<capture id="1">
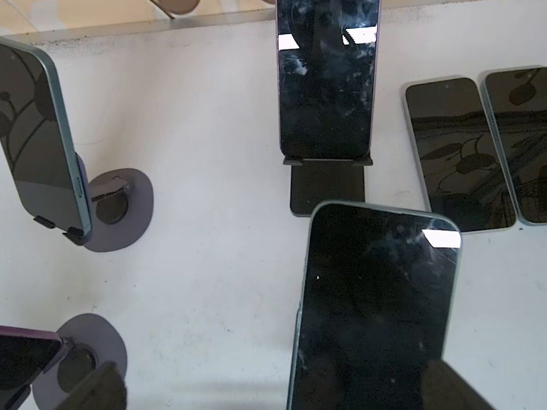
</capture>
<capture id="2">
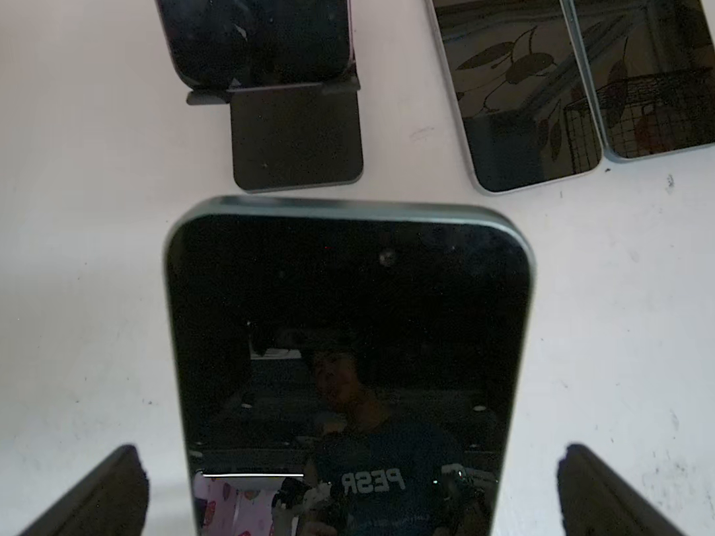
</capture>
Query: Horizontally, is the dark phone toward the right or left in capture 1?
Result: right
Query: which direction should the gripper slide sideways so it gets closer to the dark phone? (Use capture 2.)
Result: right
